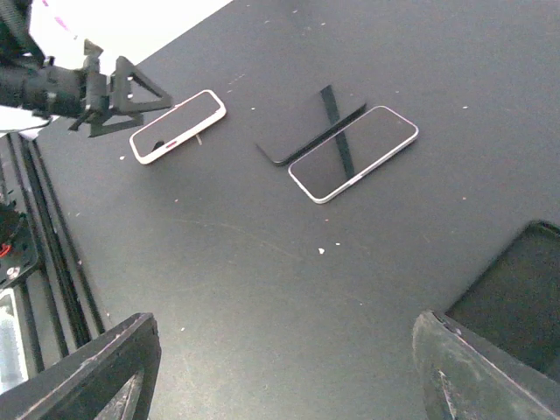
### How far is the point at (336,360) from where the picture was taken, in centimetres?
28.9 cm

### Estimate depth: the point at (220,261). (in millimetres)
378 mm

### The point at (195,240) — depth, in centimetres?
40.4 cm

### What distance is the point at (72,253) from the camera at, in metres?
0.453 m

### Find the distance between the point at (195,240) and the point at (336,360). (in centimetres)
20.8 cm

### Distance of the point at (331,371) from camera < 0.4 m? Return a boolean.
true

